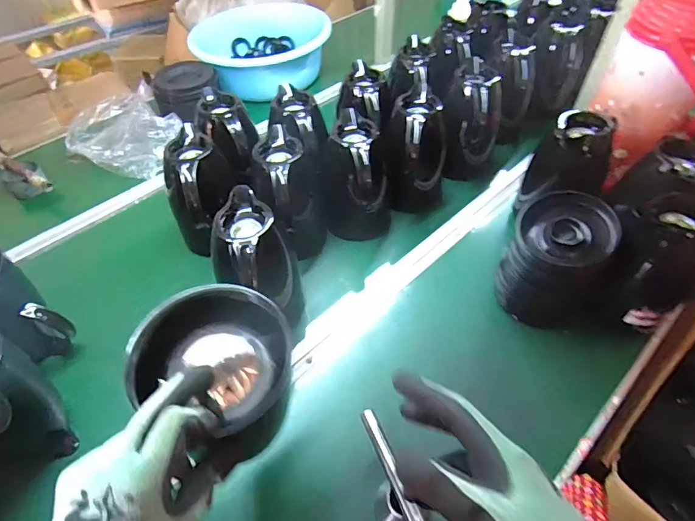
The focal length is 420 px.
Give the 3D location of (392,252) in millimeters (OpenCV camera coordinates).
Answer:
(85, -16, 814)

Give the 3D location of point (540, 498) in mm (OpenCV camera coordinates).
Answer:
(109, 135, 242)

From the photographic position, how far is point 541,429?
595 millimetres

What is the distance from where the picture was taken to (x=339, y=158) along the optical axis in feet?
2.42

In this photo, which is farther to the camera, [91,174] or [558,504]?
[91,174]

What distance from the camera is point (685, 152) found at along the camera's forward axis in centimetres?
64.4

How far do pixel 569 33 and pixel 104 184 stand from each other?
112.0 centimetres

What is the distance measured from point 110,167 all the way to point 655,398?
1113mm

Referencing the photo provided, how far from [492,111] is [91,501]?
85.9 centimetres

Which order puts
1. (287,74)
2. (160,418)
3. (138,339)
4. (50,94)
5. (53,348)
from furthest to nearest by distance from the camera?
(50,94)
(287,74)
(53,348)
(138,339)
(160,418)

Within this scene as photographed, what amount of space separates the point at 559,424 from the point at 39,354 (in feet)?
2.54

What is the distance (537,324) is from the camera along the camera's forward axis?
2.201 ft

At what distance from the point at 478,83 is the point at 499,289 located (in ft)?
1.26

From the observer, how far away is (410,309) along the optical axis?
71.4 centimetres

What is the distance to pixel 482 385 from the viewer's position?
63.3 centimetres

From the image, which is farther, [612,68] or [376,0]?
[376,0]

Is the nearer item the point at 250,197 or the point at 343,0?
the point at 250,197

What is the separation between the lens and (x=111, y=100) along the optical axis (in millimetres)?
1043

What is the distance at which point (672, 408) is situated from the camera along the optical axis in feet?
1.97

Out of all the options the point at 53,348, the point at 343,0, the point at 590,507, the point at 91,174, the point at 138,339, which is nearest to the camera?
the point at 138,339

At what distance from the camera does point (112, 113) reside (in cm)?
102.4

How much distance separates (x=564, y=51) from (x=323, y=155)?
2.048 feet

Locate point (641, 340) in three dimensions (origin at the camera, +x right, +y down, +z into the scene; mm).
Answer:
(438, 120, 640)
